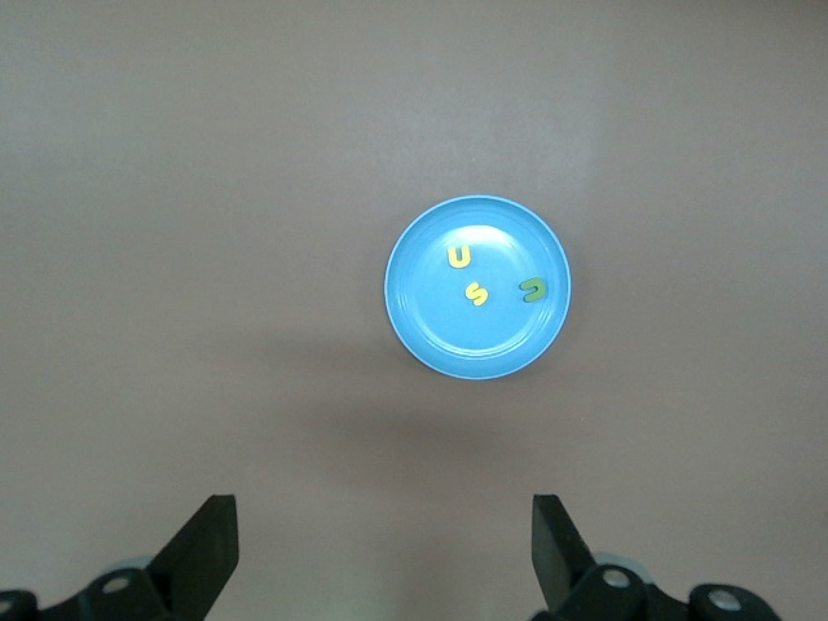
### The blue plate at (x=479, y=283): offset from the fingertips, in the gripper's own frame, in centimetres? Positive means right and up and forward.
[7.7, 6.3, 39.6]

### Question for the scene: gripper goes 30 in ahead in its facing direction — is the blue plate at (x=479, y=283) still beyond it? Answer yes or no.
no

